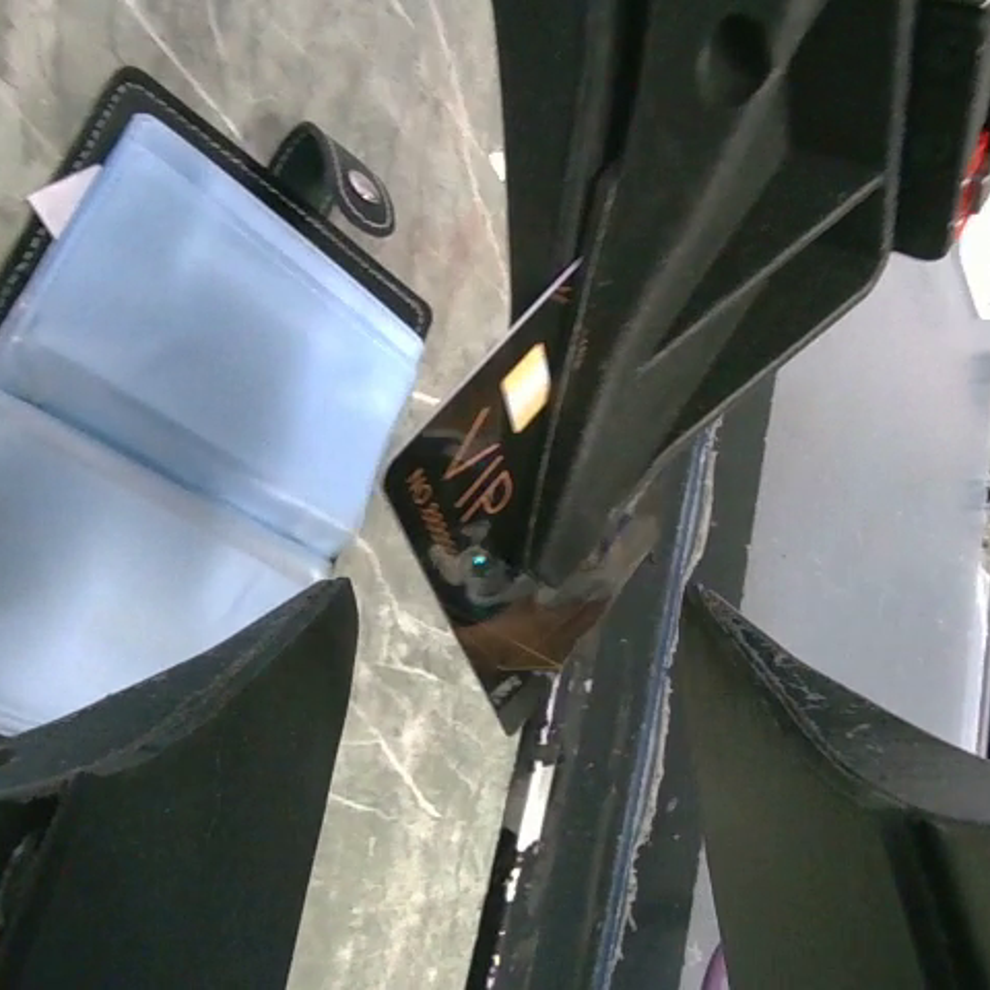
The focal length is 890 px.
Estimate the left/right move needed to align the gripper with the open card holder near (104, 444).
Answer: Left: 9.3 centimeters
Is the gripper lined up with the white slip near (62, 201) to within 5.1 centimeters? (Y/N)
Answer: N
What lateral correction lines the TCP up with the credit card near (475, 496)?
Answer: Left: 0.5 centimeters
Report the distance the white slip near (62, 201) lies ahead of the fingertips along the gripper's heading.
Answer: 9.1 centimeters
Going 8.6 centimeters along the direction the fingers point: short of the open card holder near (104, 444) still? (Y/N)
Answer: N
